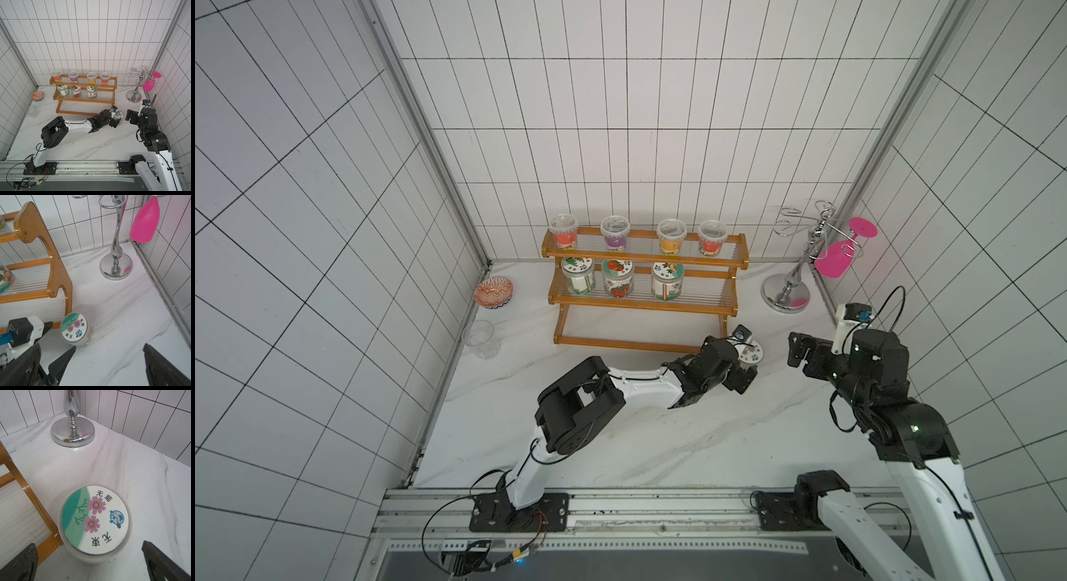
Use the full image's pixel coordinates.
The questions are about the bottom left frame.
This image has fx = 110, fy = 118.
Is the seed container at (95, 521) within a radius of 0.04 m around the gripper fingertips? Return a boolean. true
